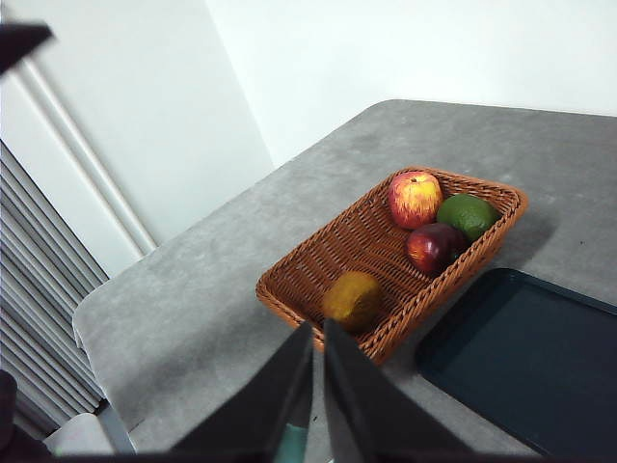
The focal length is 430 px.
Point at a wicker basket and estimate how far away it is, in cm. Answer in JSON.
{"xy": [318, 261], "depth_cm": 55.6}
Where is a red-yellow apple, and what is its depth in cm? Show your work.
Pixel: (415, 198)
Edges: (389, 207), (440, 190)
Size in the image = √((440 − 389)² + (207 − 190)²) = 54 px
True size ≈ 6.7 cm
Distance from the camera = focal length × true size ÷ size in the image = 430 × 6.7 ÷ 54 = 53.4 cm
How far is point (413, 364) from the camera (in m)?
0.434
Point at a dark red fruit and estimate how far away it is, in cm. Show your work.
Pixel: (434, 247)
Edges: (413, 263), (454, 228)
Size in the image = √((454 − 413)² + (263 − 228)²) = 54 px
True size ≈ 6.0 cm
Distance from the camera = focal length × true size ÷ size in the image = 430 × 6.0 ÷ 54 = 47.8 cm
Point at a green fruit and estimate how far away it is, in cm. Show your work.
Pixel: (469, 215)
Edges: (445, 200), (489, 228)
Size in the image = √((489 − 445)² + (228 − 200)²) = 52 px
True size ≈ 6.4 cm
Distance from the camera = focal length × true size ÷ size in the image = 430 × 6.4 ÷ 52 = 52.9 cm
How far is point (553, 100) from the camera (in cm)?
72.7
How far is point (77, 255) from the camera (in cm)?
136.6
